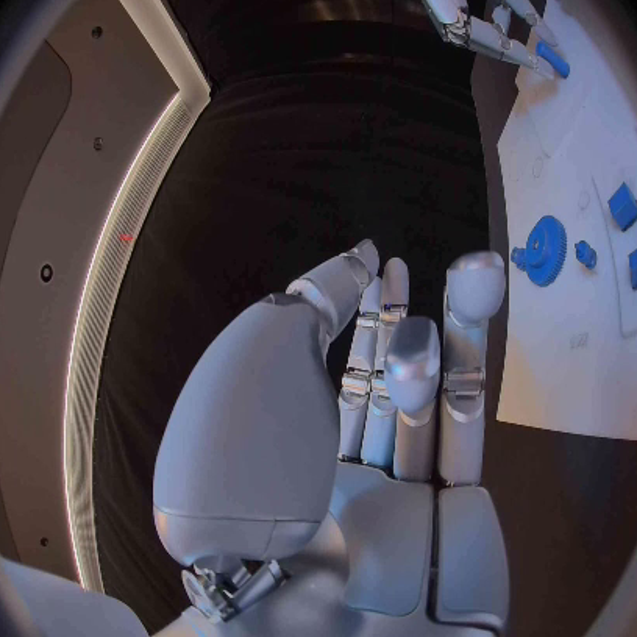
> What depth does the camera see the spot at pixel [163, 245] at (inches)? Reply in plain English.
The depth of the spot at pixel [163, 245] is 37.8 inches.
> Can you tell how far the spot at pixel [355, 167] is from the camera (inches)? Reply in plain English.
In this image, the depth of the spot at pixel [355, 167] is roughly 27.9 inches.
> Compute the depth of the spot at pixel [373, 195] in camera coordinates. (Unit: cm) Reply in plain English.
The range from the camera to the spot at pixel [373, 195] is 66.0 centimeters.
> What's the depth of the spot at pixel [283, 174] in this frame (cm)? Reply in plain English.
In this image, the depth of the spot at pixel [283, 174] is roughly 80.0 centimeters.
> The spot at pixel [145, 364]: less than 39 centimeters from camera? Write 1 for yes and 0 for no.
0
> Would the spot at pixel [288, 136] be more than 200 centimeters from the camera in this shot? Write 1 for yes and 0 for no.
0
